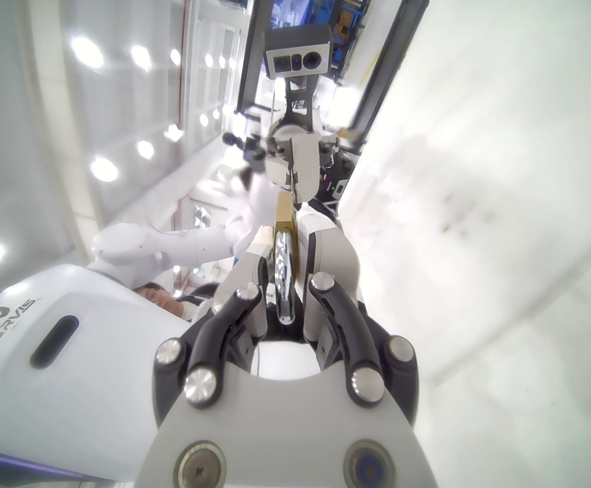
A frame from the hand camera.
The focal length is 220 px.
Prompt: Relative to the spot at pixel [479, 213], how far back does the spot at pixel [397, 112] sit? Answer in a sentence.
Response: It's 0.213 meters farther away.

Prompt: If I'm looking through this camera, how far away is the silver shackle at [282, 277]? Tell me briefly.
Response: Close to 0.098 meters.

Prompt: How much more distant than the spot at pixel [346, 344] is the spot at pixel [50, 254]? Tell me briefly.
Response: By about 2.714 meters.

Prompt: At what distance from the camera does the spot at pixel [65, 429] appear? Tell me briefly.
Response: Roughly 0.210 meters from the viewpoint.

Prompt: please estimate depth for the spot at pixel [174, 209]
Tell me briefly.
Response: 4.619 meters from the camera.

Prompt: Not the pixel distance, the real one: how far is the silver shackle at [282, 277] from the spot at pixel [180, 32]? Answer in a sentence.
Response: It's about 5.654 meters.

